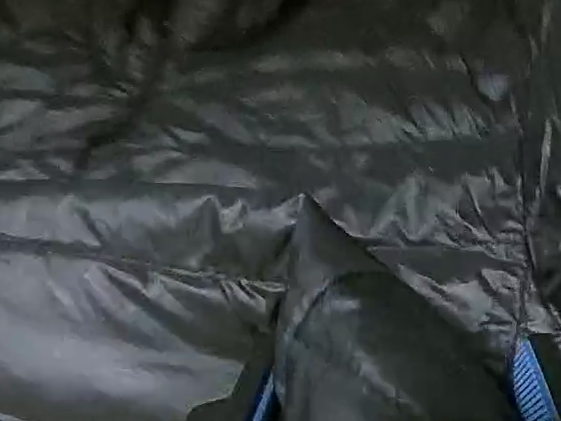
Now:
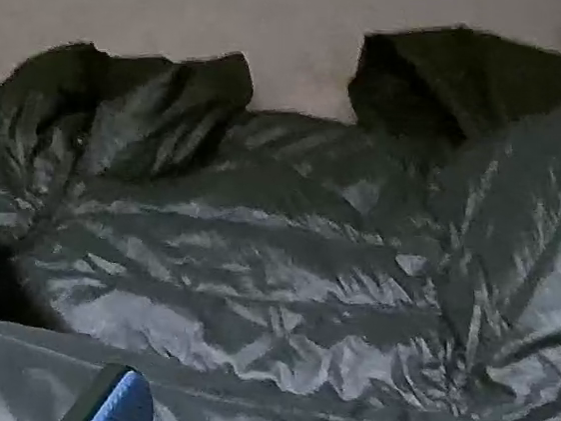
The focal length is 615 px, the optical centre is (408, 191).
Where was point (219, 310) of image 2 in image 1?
[291, 162]
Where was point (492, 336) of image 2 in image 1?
out of view
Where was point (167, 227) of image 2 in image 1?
[247, 87]
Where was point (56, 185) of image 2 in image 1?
[149, 70]
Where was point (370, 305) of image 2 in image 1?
[446, 138]
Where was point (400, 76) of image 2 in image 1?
out of view
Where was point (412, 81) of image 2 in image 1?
out of view
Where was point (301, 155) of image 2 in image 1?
out of view
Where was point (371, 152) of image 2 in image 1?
out of view
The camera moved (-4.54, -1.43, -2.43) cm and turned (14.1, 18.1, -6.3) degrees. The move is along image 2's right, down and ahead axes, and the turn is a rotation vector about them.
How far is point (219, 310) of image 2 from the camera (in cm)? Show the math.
In image 1: (291, 162)
Lens distortion: too large to triangulate
Estimated depth ≈ 23.9 cm
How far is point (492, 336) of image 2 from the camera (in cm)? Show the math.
In image 1: out of view, so can't triangulate
Estimated depth ≈ 22.6 cm
